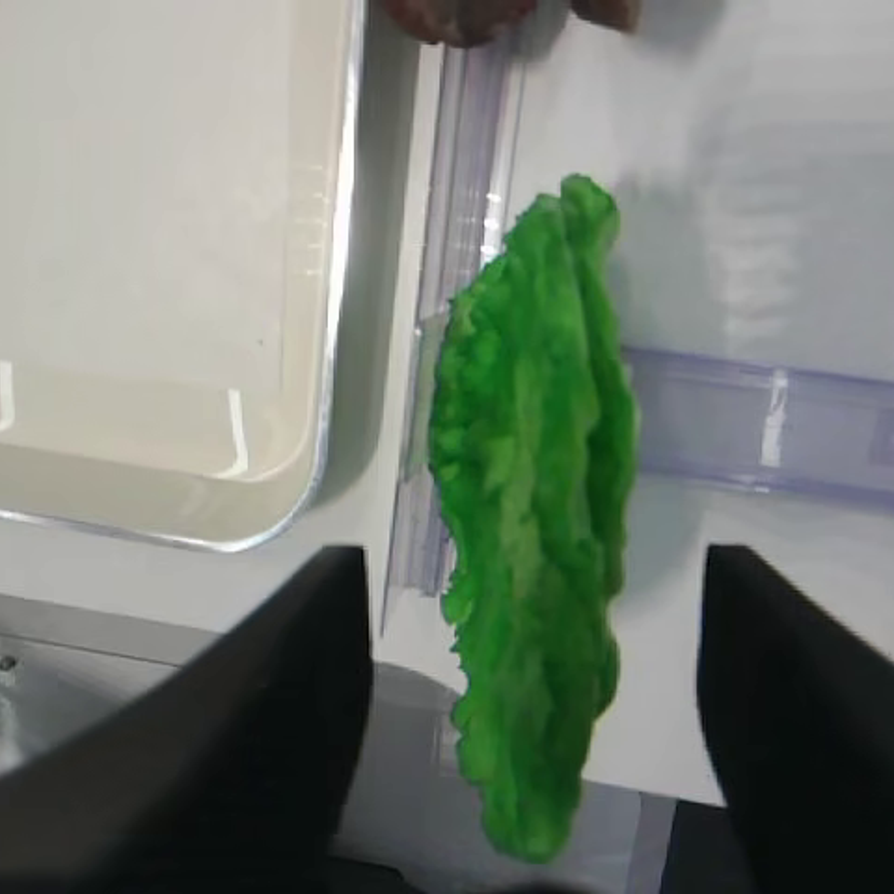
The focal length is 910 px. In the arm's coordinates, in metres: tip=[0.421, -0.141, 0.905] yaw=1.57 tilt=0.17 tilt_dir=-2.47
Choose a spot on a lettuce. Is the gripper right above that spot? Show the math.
Lettuce: pixel (537, 541)
Going straight down, the gripper lands at: (555, 508)
Error right in the image ~ -0.003 m
Error up in the image ~ -0.007 m
Image right, in the arm's axes = (cos(yaw), sin(yaw)) = (cos(1.57), sin(1.57)) = (0.001, 1.000)
Image up, in the arm's axes = (-sin(yaw), cos(yaw)) = (-1.000, 0.001)
Move = error right * image right + error up * image up = -0.003 * (0.001, 1.000) + (-0.007) * (-1.000, 0.001) = (0.007, -0.003) m
New position = tip + move = (0.421, -0.141) + (0.007, -0.003) = (0.428, -0.144) m
Distance to move = sqrt(0.007**2 + (-0.003)**2) = 0.008 m
Lined up (within 0.02 m)? 0.008 < 0.02, so yes
